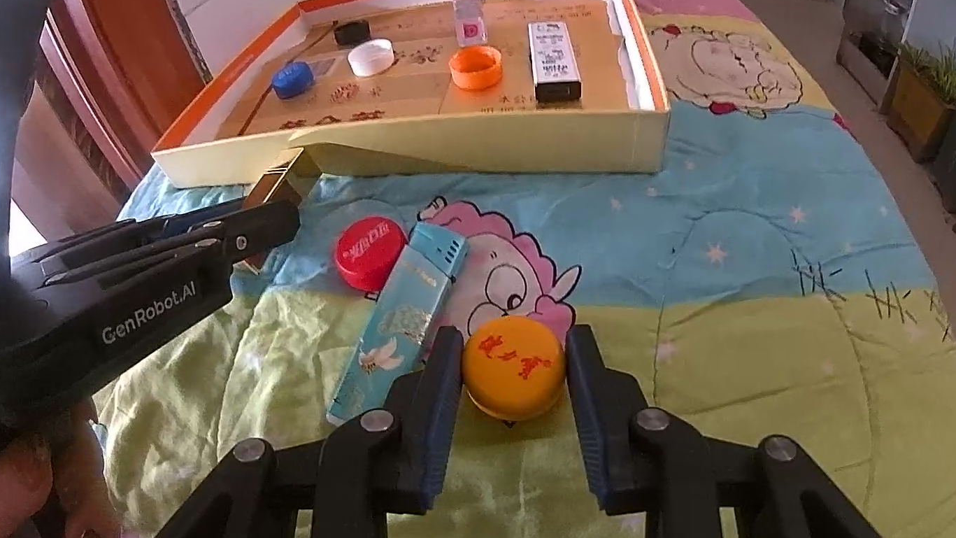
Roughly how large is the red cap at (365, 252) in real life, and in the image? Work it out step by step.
Physical span ≈ 3.0 cm
Opposite edges: (349, 285), (383, 217)
Apparent span = √((383 − 349)² + (285 − 217)²) = 76 px
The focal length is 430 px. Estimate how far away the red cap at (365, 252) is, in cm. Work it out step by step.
Distance from the camera = focal length × physical span ÷ apparent span = 430 × 3.0 ÷ 76 = 17.0 cm
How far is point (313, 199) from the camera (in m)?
0.20
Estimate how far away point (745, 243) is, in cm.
15.5
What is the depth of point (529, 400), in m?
0.11
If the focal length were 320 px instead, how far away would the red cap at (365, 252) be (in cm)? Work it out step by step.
Distance from the camera = focal length × physical span ÷ apparent span = 320 × 3.0 ÷ 76 = 12.6 cm
